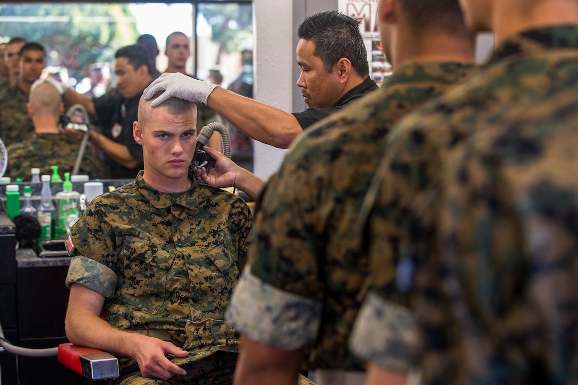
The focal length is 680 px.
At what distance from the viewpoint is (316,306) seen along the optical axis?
112cm

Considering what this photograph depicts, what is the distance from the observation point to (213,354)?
7.24ft

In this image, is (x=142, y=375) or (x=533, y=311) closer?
(x=533, y=311)

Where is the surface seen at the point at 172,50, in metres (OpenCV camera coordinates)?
(-0.73, -0.89, 4.24)

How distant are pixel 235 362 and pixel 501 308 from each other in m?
1.71

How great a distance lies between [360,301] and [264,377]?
0.21 meters

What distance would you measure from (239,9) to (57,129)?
1.39m

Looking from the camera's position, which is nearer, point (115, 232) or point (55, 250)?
point (115, 232)

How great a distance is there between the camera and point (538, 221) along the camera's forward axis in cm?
61

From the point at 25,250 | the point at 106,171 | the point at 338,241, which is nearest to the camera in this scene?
the point at 338,241

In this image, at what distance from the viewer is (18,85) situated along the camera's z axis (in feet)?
13.3

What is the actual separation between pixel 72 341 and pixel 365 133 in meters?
1.55

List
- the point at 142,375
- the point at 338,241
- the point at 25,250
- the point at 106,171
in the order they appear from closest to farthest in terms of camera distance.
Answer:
1. the point at 338,241
2. the point at 142,375
3. the point at 25,250
4. the point at 106,171

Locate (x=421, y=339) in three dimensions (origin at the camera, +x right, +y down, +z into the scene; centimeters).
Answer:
(14, 16, 72)

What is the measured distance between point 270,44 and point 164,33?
2.98 ft

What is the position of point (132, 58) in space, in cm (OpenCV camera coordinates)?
(-95, -81, 409)

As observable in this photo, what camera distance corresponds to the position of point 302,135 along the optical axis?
1.10 meters

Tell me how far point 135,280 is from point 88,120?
192 centimetres

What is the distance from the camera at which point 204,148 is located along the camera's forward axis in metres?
2.51

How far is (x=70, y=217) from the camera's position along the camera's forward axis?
3.54 m

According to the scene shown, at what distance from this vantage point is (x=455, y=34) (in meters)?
1.06

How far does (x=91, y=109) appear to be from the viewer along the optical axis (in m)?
3.98

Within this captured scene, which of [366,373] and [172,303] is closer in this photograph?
[366,373]
